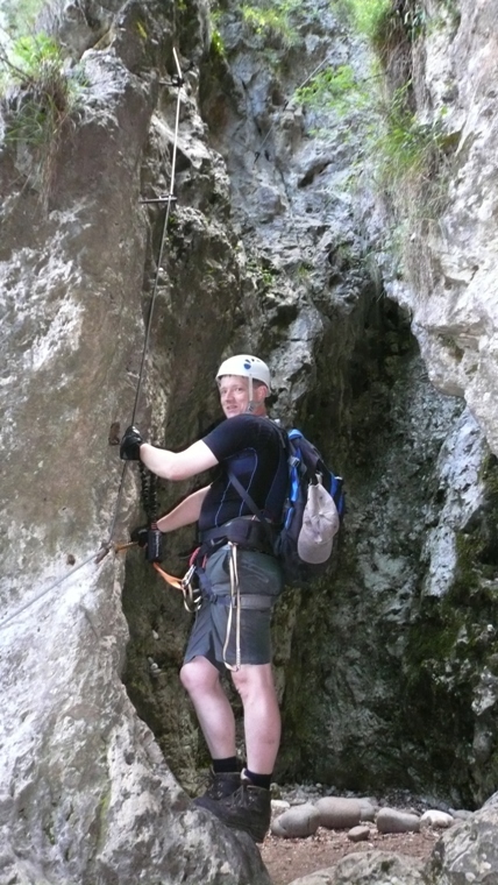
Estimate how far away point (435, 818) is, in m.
5.938
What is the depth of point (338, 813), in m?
5.742
